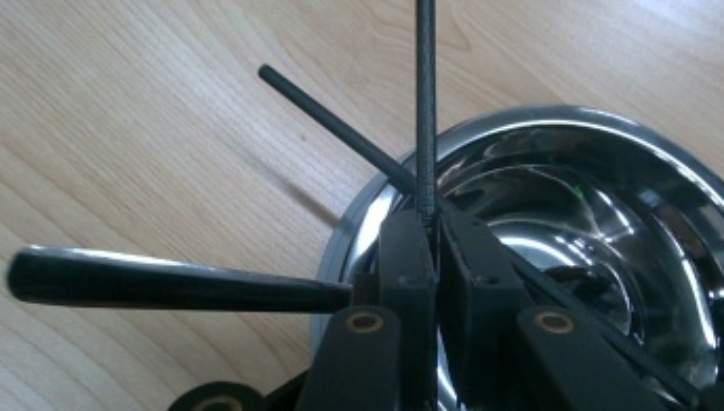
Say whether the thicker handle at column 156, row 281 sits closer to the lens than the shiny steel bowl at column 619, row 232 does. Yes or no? Yes.
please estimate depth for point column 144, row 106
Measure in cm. 18.7 centimetres.
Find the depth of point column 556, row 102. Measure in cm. 19.7 centimetres.
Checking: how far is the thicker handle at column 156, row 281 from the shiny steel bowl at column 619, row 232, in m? 0.148 metres.
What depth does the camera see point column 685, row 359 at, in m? 0.142 metres.
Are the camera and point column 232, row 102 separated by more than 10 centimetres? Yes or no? Yes.
